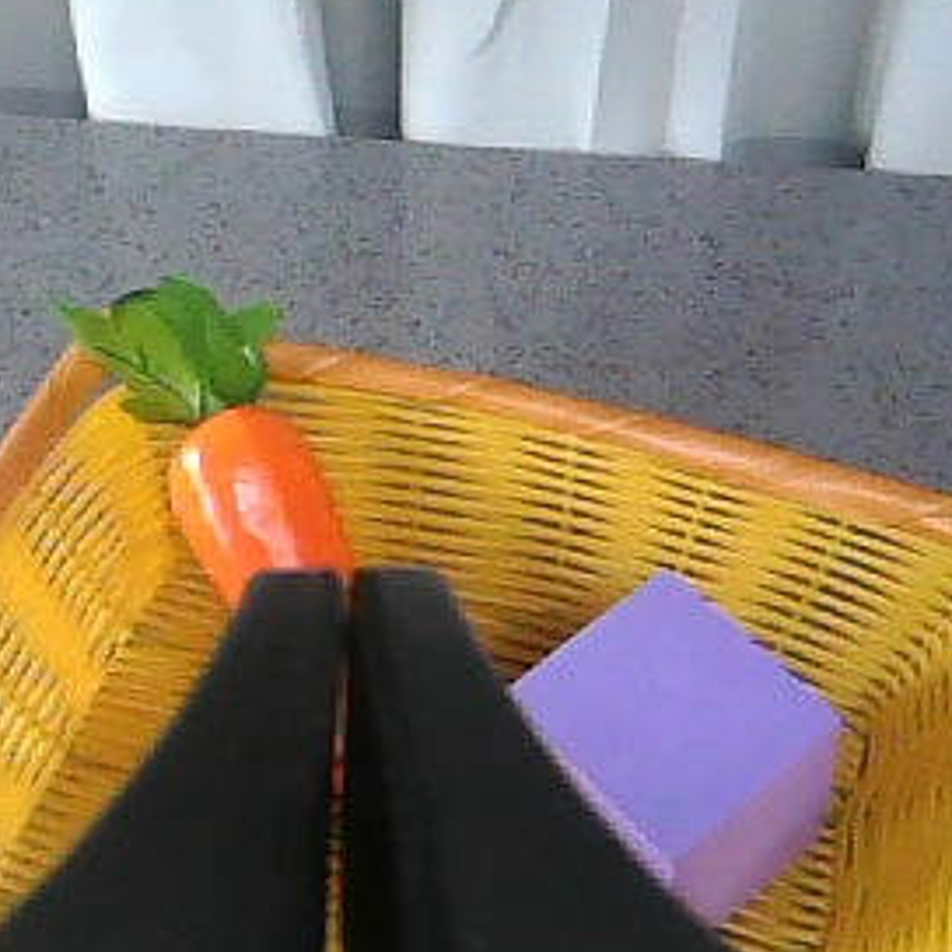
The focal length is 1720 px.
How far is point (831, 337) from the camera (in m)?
0.610
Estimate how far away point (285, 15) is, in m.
0.649
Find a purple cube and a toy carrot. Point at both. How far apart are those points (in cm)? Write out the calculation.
Purple cube: at (684, 733), depth: about 42.2 cm
Toy carrot: at (250, 488), depth: about 47.9 cm
Difference across the image: about 12.1 cm
Depth difference = 47.9 - 42.2 = 5.7 cm
Total distance = sqrt(difference across the image^2 + depth difference^2) = sqrt(12.1^2 + 5.7^2) = 13.4 cm
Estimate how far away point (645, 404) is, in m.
0.592
